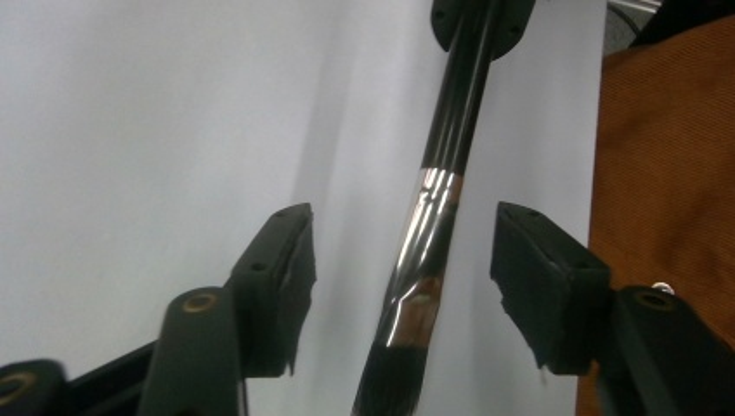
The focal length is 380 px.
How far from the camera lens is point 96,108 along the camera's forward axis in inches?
6.35

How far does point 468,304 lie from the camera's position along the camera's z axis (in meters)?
0.16

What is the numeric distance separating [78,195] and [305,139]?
0.09 metres

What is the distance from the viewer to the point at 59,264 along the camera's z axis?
14.4 centimetres

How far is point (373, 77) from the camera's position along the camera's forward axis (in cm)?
18.0

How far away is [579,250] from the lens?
75 mm

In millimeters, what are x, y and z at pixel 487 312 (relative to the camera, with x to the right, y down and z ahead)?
(50, 43, 155)

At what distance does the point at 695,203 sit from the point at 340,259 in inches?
7.91

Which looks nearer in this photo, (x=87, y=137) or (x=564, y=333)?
(x=564, y=333)

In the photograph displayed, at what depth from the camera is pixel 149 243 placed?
0.15 metres

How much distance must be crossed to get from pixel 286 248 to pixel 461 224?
0.340 ft

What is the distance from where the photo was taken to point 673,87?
0.23 metres

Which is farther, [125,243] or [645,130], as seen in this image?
[645,130]

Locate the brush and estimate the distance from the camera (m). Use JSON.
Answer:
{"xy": [434, 226], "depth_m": 0.098}

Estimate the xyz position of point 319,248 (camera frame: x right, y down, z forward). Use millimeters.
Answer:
(-20, 17, 155)

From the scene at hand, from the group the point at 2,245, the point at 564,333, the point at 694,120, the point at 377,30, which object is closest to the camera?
the point at 564,333

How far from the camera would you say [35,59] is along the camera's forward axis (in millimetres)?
164

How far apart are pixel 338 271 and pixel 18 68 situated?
165 millimetres
